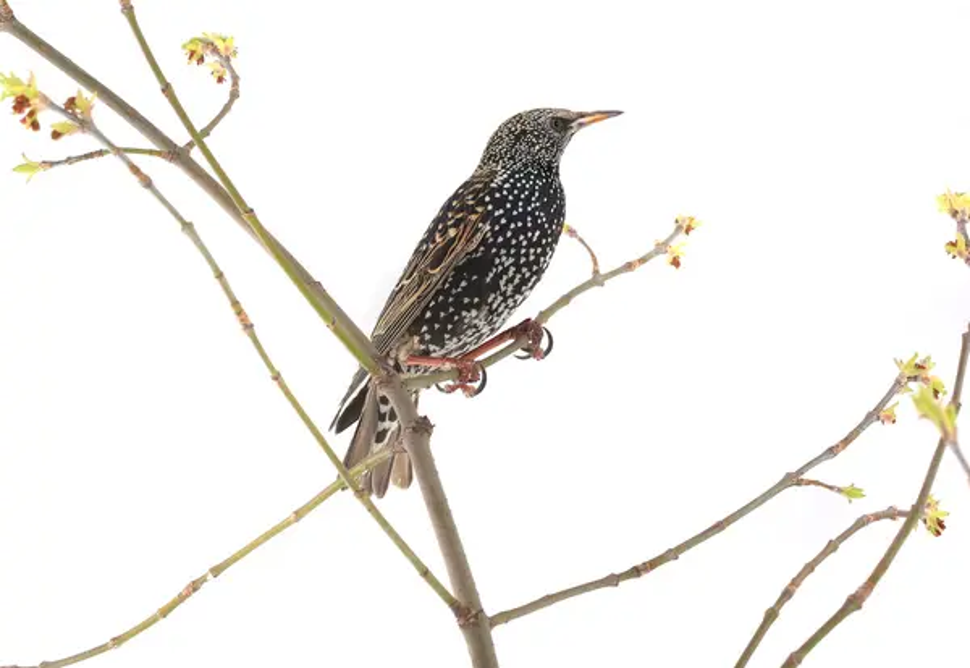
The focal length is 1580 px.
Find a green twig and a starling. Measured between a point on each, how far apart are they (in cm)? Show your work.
Green twig: at (264, 351), depth ≈ 60.8 cm
Starling: at (469, 270), depth ≈ 80.8 cm
Difference in the image plane ≈ 8.6 cm
Depth difference = 80.8 − 60.8 = 20.0 cm
Distance = √(difference in the image plane² + depth difference²) = √(8.6² + 20.0²) = 21.8 cm
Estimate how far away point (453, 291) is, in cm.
80.5
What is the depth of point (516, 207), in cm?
81.8
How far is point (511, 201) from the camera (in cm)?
82.0
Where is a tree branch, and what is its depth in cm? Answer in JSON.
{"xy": [712, 529], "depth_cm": 63.9}
